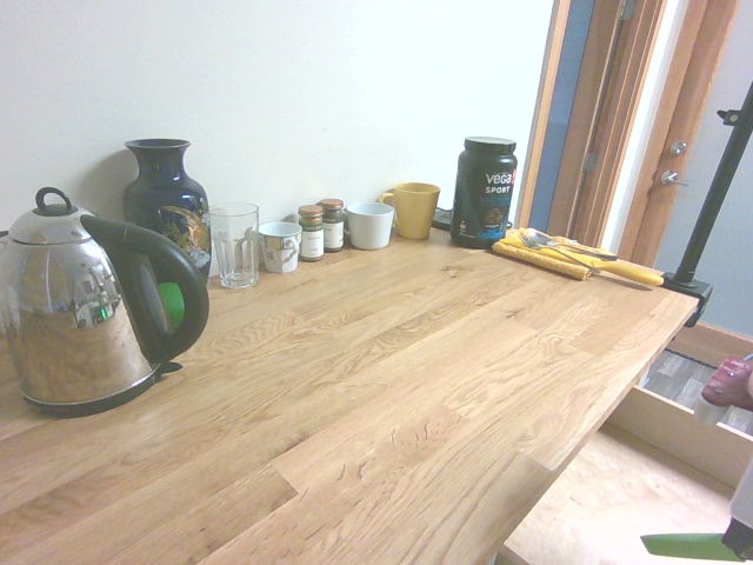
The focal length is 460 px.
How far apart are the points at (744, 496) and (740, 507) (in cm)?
1.1
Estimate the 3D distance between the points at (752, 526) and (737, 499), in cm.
2.2
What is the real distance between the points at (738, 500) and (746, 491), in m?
0.012
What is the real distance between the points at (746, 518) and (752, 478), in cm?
3.6
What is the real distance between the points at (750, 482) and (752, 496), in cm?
1.1
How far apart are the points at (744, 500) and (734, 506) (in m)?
0.010
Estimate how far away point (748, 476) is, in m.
0.369
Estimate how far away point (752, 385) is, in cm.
41.8
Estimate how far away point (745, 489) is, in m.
0.371
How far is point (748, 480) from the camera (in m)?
0.369
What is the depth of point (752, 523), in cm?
37.1
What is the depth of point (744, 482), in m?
0.372
